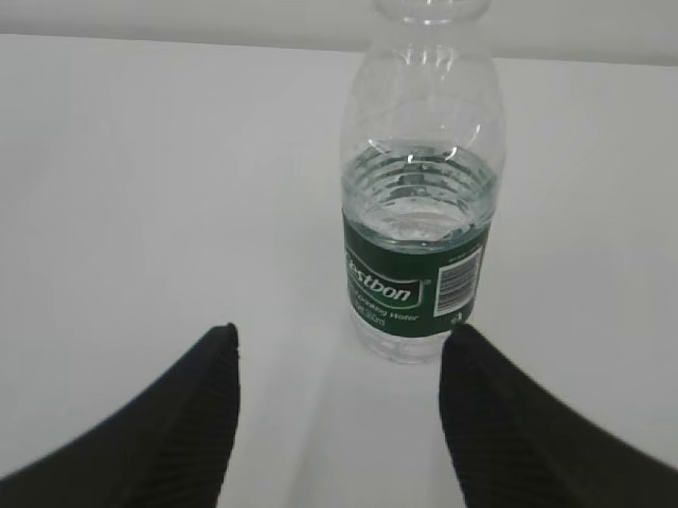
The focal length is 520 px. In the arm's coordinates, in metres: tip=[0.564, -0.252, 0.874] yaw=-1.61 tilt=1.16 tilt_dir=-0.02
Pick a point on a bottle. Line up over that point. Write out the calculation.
Bottle: at (408, 156)
Where the gripper would land: (347, 482)
Error right in the image ≈ 0.023 m
Error up in the image ≈ 0.065 m
Image right, in the arm's axes = (cos(yaw), sin(yaw)) = (cos(-1.61), sin(-1.61)) = (-0.039, -0.999)
Image up, in the arm's axes = (-sin(yaw), cos(yaw)) = (0.999, -0.039)
Move = error right × image right + error up × image up = 0.023 × (-0.039, -0.999) + 0.065 × (0.999, -0.039) = (0.064, -0.026) m
Target = tip + move = (0.564, -0.252) + (0.064, -0.026) = (0.628, -0.278) m
Distance to move = √(0.064² + (-0.026)²) = 0.069 m
Lined up already (within 0.02 m)? 0.069 ≥ 0.02, so no
